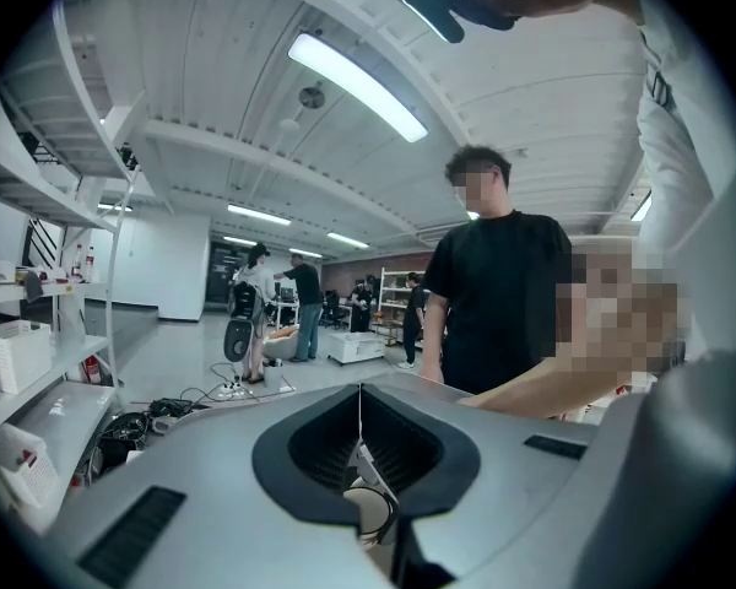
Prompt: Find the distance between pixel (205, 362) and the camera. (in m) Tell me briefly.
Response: 1.96 m, roughly.

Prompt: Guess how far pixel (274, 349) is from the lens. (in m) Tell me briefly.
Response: Estimated at 2.66 m.

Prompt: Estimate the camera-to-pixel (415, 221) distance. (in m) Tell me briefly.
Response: I'd say 3.94 m.

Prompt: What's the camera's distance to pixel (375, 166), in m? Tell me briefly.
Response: 2.29 m from the camera.

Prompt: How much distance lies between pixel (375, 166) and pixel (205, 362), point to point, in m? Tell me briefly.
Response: ~3.64 m

